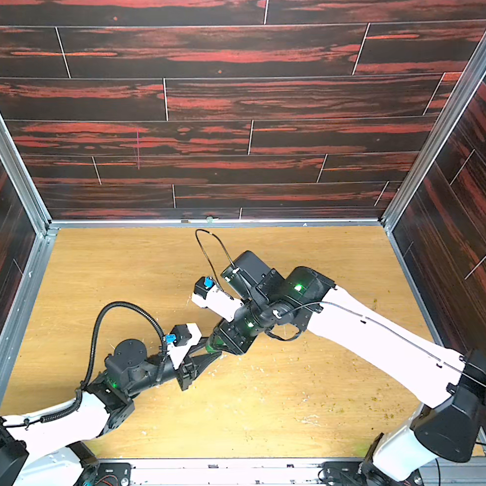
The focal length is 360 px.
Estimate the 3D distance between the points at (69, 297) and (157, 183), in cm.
43.5
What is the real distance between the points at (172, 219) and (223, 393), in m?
0.62
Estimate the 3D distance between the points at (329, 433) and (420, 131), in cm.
82.4
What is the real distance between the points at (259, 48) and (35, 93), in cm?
55.7
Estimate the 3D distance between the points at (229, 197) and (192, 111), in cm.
33.1
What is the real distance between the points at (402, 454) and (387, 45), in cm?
83.4
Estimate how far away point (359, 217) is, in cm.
122.8
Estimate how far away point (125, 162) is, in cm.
105.9
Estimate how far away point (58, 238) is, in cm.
120.3
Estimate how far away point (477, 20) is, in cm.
78.3
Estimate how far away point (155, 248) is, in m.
1.16
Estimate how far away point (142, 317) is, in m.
0.64
